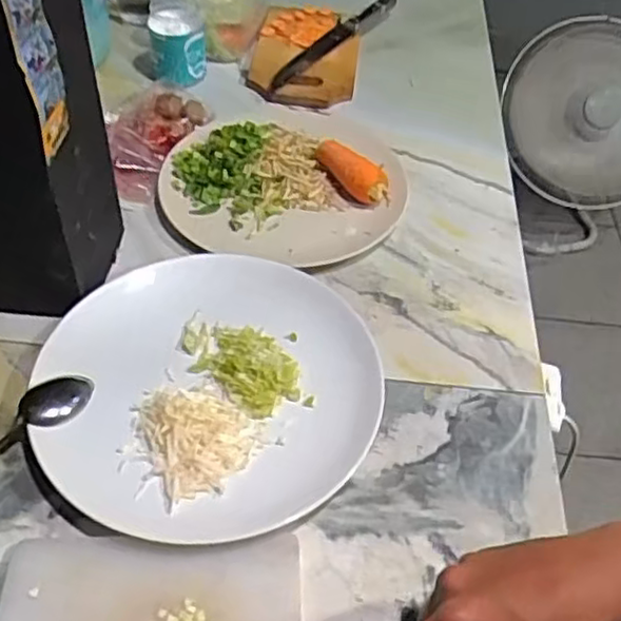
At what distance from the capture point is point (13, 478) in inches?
21.01

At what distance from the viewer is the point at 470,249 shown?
71.5 centimetres

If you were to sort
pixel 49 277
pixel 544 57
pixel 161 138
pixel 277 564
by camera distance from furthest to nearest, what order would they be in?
pixel 544 57, pixel 161 138, pixel 49 277, pixel 277 564

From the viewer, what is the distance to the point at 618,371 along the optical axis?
1.67m

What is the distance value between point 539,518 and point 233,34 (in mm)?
683

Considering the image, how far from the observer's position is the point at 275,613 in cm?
47.8

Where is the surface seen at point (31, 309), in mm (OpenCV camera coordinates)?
(-240, -1, 629)

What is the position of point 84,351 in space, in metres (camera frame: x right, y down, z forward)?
(-0.181, 0.033, 0.588)

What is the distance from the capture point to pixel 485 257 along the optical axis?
2.316 feet

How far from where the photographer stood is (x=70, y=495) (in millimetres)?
502

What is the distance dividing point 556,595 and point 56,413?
0.37 meters

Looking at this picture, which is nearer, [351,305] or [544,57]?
[351,305]

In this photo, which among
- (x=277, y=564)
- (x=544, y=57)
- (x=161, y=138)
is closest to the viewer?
(x=277, y=564)

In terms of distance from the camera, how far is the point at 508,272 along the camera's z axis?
691 mm

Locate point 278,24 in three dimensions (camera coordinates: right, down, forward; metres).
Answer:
(-0.041, -0.372, 0.936)

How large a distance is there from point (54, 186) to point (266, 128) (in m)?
0.30

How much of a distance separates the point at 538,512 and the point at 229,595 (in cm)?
23.0

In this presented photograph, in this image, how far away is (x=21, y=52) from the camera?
0.46m

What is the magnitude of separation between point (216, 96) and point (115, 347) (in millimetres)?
372

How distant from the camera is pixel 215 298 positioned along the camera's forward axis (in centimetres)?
63.5

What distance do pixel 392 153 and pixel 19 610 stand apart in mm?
573

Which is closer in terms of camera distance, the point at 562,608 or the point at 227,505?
the point at 562,608
